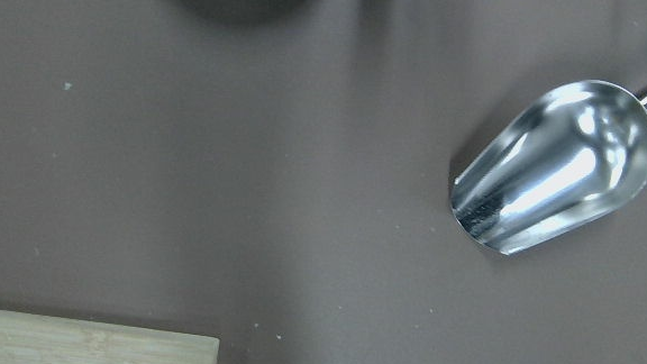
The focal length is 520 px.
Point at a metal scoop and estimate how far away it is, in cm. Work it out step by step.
Location: (575, 156)
Opposite edges: (565, 85), (620, 206)
Size in the image = sqrt((620 - 565)**2 + (206 - 85)**2) = 133 px
Physical size ~ 9.5 cm
Distance from the camera = focal length * physical size / size in the image = 520 * 9.5 / 133 = 37.1 cm
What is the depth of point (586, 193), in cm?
37.6
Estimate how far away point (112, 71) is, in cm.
38.9
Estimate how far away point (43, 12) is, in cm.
38.6
